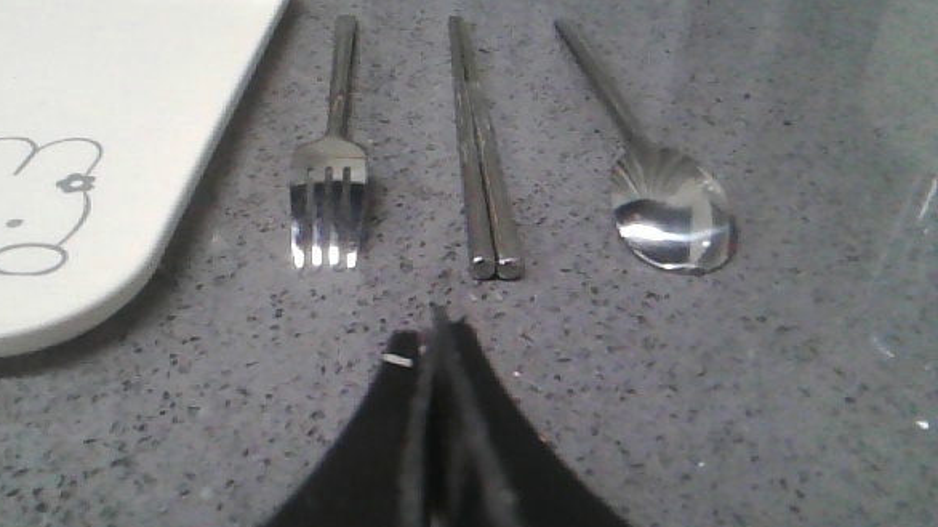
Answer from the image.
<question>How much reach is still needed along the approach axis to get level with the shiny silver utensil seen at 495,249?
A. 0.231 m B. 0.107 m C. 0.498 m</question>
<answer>B</answer>
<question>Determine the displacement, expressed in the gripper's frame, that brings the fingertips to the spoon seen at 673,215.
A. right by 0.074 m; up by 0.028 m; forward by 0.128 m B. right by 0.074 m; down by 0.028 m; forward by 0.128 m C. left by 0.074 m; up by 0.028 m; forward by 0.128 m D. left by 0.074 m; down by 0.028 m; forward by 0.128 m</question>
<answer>B</answer>
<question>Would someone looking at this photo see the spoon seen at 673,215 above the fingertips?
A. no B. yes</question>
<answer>B</answer>
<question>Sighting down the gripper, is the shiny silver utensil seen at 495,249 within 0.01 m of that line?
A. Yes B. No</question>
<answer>B</answer>
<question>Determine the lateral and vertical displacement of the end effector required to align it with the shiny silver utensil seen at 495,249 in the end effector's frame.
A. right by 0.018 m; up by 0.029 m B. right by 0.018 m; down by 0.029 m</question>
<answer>B</answer>
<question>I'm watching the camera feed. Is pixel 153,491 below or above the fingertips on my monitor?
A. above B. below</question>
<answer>B</answer>
